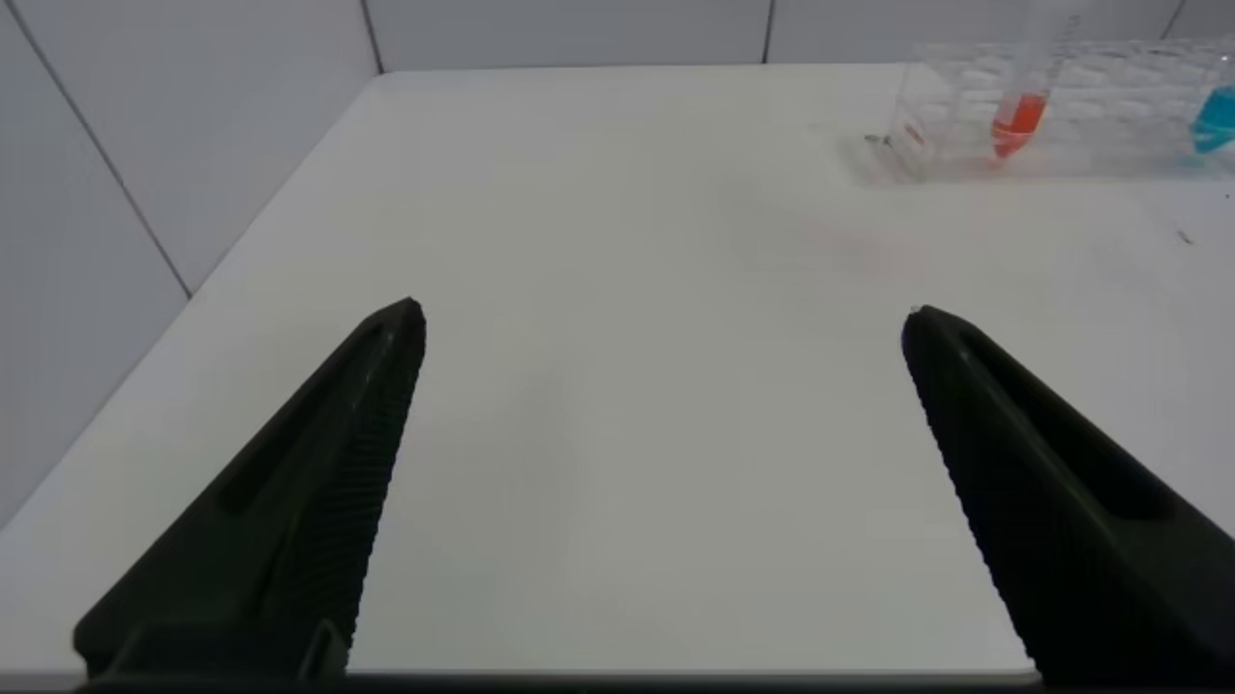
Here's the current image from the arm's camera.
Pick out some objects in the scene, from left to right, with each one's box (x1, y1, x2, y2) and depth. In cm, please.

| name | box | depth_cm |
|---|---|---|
| clear plastic tube rack | [886, 39, 1235, 179] | 46.6 |
| tube with red liquid | [992, 0, 1088, 160] | 40.7 |

